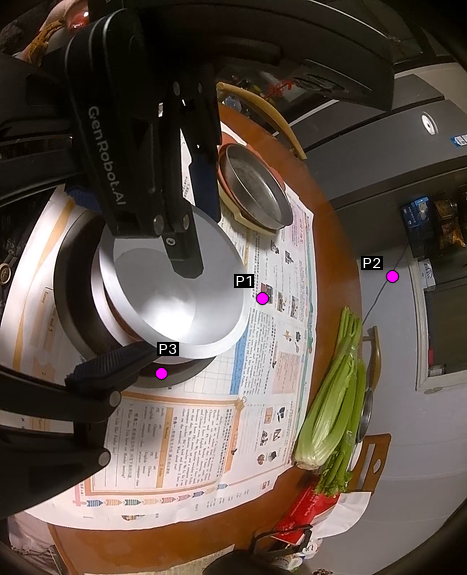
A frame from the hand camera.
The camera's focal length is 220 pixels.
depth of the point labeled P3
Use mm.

143 mm or so.

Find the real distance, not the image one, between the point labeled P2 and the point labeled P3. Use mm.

I get 1545 mm.

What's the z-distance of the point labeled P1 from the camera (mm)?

Around 287 mm.

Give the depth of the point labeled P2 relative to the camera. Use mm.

Depth: 1110 mm.

